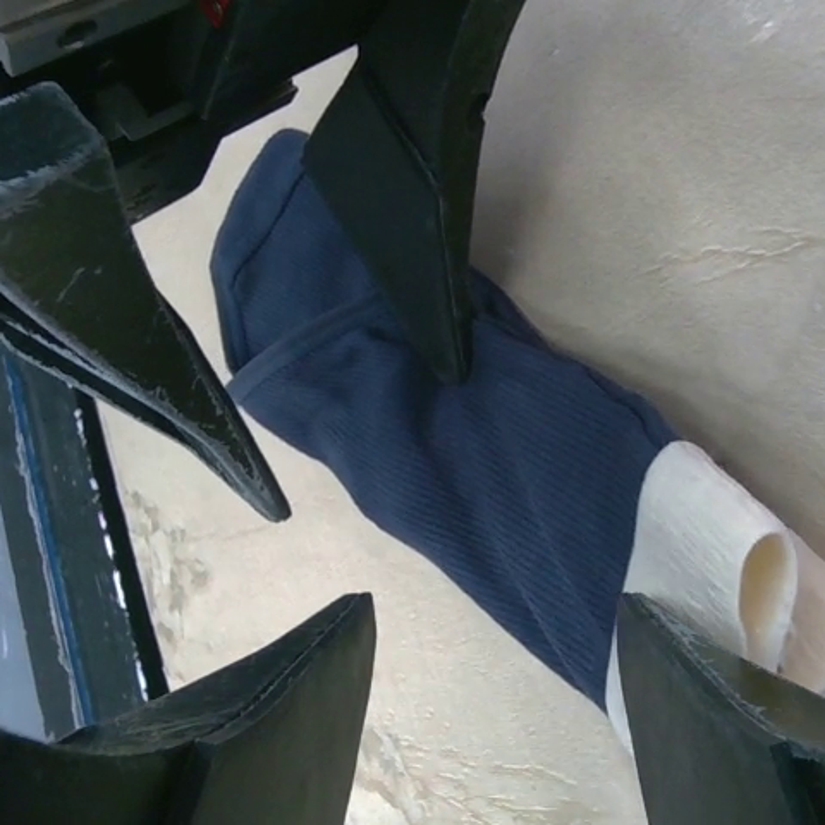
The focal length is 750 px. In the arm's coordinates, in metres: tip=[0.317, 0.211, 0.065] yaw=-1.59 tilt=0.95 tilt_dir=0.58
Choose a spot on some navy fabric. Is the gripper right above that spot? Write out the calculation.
Navy fabric: pixel (490, 468)
Going straight down, the gripper lands at: (587, 575)
Error right in the image ≈ -0.033 m
Error up in the image ≈ 0.023 m
Image right, in the arm's axes = (cos(yaw), sin(yaw)) = (cos(-1.59), sin(-1.59)) = (-0.019, -1.000)
Image up, in the arm's axes = (-sin(yaw), cos(yaw)) = (1.000, -0.019)
Move = error right × image right + error up × image up = -0.033 × (-0.019, -1.000) + 0.023 × (1.000, -0.019) = (0.024, 0.033) m
New position = tip + move = (0.317, 0.211) + (0.024, 0.033) = (0.341, 0.244) m
Distance to move = √(0.024² + 0.033²) = 0.041 m
Lined up (within 0.02 m)? 0.041 ≥ 0.02, so no
